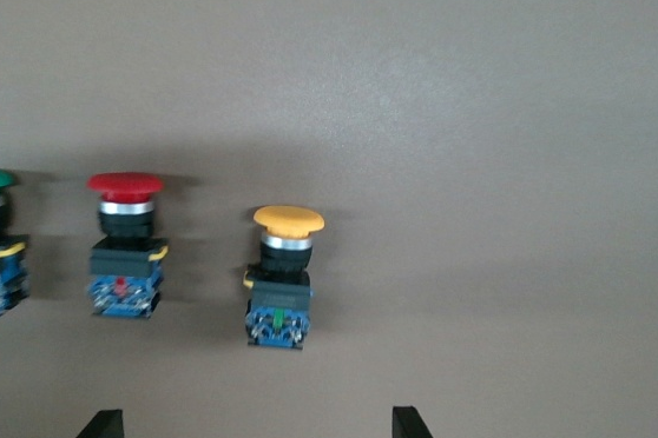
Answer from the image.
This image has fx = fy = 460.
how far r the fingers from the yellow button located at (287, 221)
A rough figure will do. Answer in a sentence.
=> Distance from the claw tips to the yellow button located at (287, 221) is estimated at 4 in.
